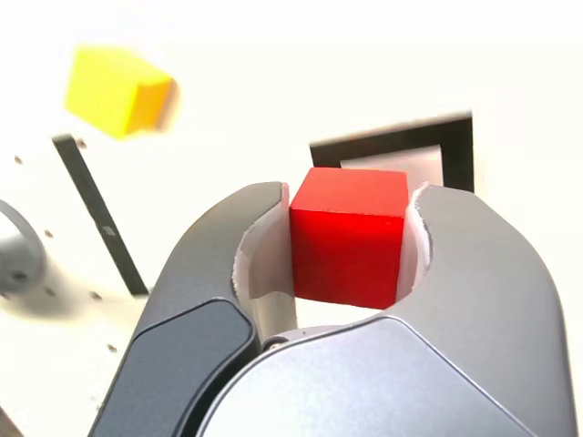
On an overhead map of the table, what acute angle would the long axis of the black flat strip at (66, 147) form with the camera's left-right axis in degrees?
76 degrees
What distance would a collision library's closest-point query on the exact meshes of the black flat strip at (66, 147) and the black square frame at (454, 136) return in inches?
6.8 inches
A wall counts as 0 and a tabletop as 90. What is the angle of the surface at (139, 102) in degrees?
2 degrees
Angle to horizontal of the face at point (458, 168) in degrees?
0 degrees
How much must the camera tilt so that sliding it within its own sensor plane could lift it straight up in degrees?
62 degrees
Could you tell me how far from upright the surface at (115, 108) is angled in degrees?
89 degrees
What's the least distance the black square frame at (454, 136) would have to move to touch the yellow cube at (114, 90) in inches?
3.8 inches
